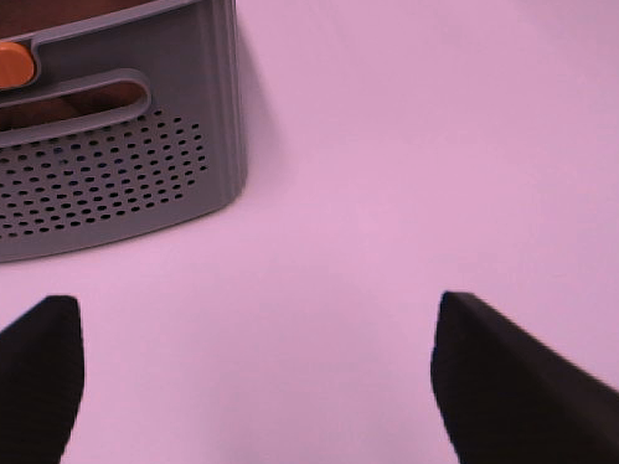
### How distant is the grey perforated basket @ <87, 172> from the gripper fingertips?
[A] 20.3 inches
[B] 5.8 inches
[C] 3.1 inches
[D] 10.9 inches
D

